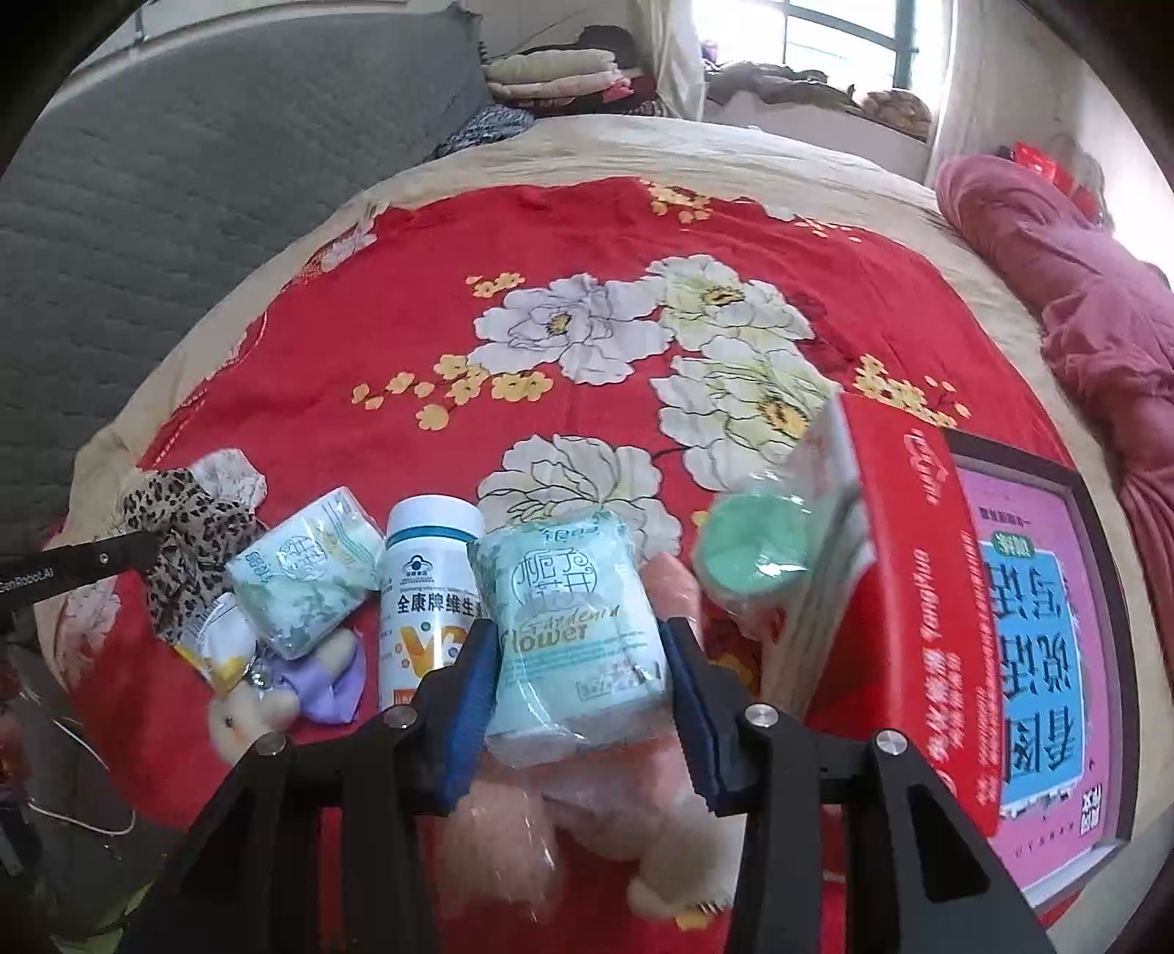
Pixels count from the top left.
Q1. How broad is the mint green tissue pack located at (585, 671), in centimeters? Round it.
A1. approx. 4 cm

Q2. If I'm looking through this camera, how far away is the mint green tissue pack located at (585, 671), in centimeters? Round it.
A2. approx. 10 cm

